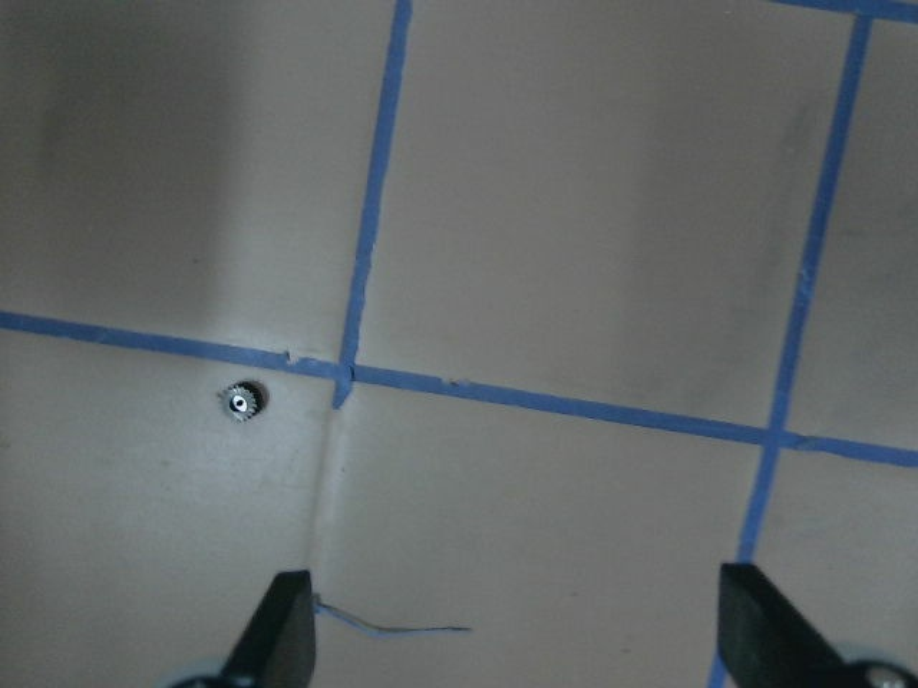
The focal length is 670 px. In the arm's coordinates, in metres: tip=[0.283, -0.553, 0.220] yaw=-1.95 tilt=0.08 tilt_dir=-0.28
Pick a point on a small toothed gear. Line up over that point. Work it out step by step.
Small toothed gear: pixel (244, 400)
Where the gripper would land: (487, 431)
Error right in the image ≈ -0.138 m
Error up in the image ≈ 0.022 m
Image right, in the arm's axes = (cos(yaw), sin(yaw)) = (cos(-1.95), sin(-1.95)) = (-0.370, -0.929)
Image up, in the arm's axes = (-sin(yaw), cos(yaw)) = (0.929, -0.370)
Move = error right × image right + error up × image up = -0.138 × (-0.370, -0.929) + 0.022 × (0.929, -0.370) = (0.071, 0.120) m
New position = tip + move = (0.283, -0.553) + (0.071, 0.120) = (0.354, -0.433) m
Distance to move = √(0.071² + 0.120²) = 0.139 m
Lined up before the move (within 0.02 m)? 0.139 ≥ 0.02, so no
